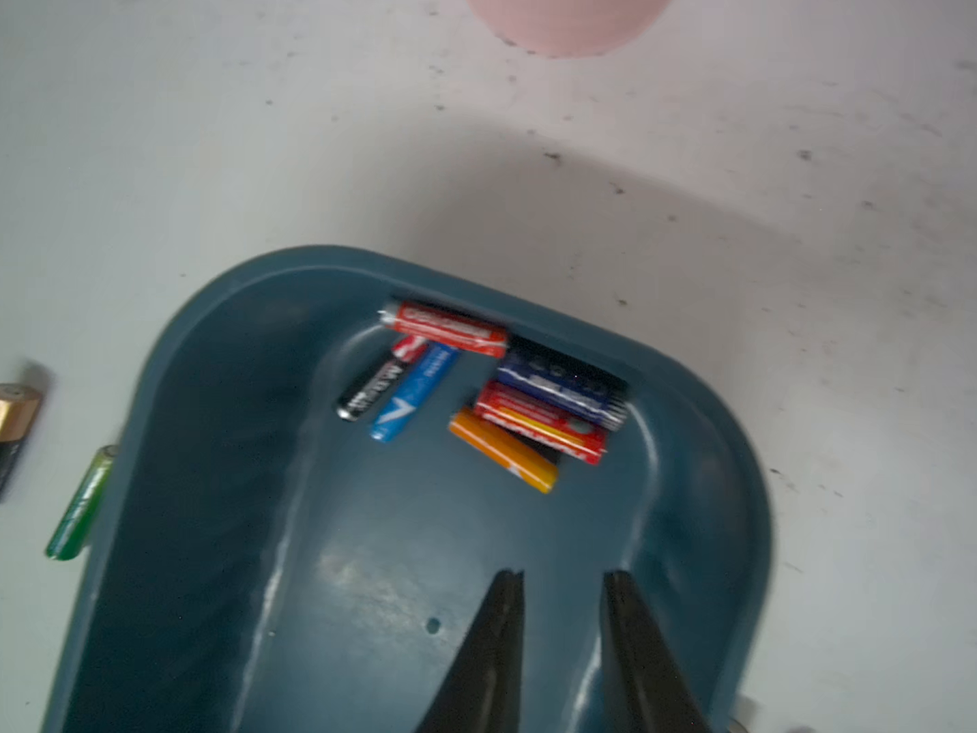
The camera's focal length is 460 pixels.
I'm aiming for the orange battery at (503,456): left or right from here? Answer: left
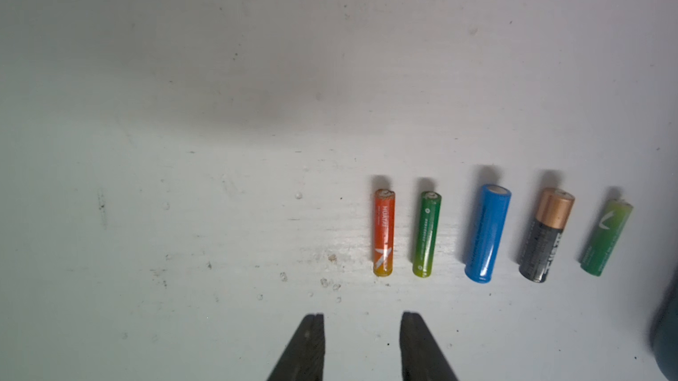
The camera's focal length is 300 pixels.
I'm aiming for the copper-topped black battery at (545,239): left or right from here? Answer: right
